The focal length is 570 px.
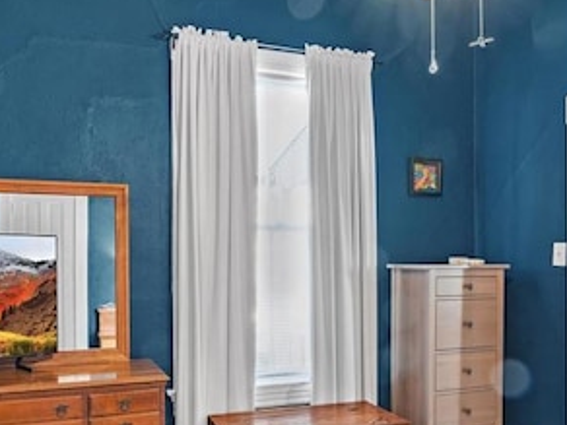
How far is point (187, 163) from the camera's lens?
3091 millimetres

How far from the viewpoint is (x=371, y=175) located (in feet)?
11.3

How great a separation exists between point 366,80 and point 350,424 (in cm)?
198

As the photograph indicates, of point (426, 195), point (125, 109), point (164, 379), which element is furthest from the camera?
point (426, 195)

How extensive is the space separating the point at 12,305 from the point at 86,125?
1005 mm

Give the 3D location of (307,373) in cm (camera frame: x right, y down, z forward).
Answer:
(14, 95, 328)

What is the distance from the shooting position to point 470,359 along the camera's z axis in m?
3.24

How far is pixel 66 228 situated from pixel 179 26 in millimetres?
1254

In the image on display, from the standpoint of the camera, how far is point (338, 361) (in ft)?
10.7

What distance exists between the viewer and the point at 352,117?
3450mm

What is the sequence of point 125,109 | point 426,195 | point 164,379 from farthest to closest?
point 426,195 → point 125,109 → point 164,379

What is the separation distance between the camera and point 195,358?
117 inches

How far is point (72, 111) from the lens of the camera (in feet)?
9.90

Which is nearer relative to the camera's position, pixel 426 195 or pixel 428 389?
pixel 428 389

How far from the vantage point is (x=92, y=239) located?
9.53ft

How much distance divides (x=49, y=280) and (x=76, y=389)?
2.06 feet

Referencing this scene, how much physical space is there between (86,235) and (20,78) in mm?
850

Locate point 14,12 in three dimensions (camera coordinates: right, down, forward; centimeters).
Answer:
(-135, -98, 297)

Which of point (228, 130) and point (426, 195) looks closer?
point (228, 130)

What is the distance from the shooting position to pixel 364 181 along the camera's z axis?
342 cm

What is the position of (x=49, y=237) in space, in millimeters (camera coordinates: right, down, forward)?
(-1131, 130, 2751)

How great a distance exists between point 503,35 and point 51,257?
9.80 ft

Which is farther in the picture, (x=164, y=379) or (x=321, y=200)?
(x=321, y=200)
